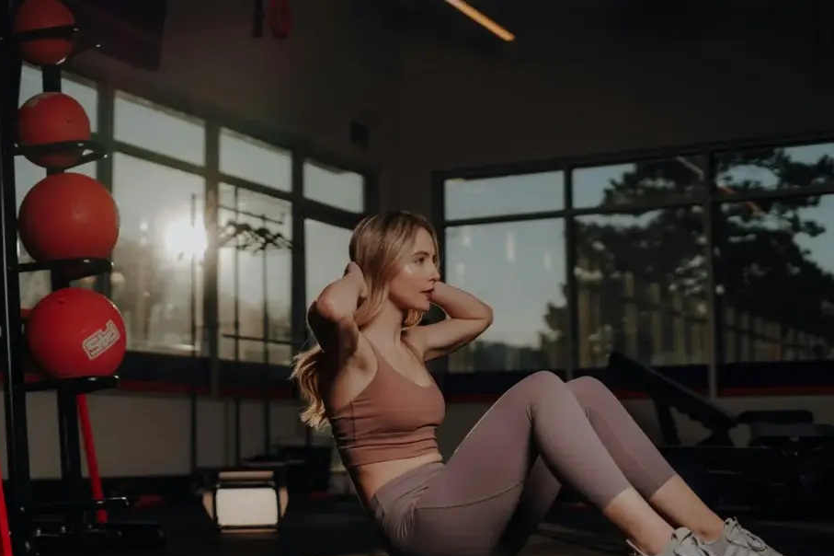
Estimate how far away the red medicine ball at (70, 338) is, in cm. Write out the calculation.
Edge pixels: (25, 333), (126, 333)
Physical size ≈ 31.6 cm
Size in pixels = 126 − 25 = 101 px
Focal length ≈ 1140 px
Depth = focal length × physical size ÷ size in pixels = 1140 × 31.6 ÷ 101 = 356.7 cm
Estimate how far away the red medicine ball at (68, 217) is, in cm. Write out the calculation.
Edge pixels: (18, 217), (119, 217)
Physical size ≈ 32.0 cm
Size in pixels = 119 − 18 = 101 px
Depth = focal length × physical size ÷ size in pixels = 1140 × 32.0 ÷ 101 = 361.2 cm
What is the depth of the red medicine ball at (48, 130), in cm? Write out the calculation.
Edge pixels: (54, 91), (54, 168)
Physical size ≈ 25.3 cm
Size in pixels = 168 − 91 = 77 px
Depth = focal length × physical size ÷ size in pixels = 1140 × 25.3 ÷ 77 = 374.6 cm
